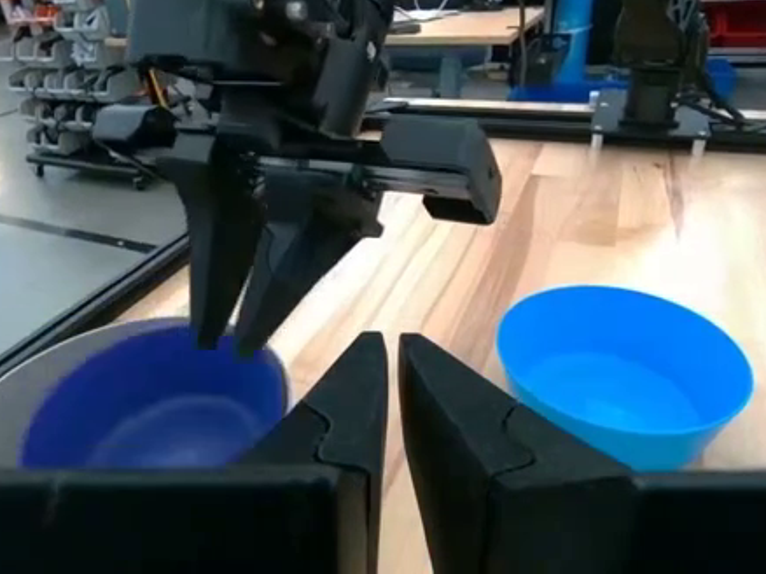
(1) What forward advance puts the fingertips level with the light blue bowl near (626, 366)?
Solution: 8.0 inches
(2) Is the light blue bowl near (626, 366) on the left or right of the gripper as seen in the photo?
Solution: right
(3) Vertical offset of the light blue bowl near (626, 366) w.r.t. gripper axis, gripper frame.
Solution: down: 4.7 inches
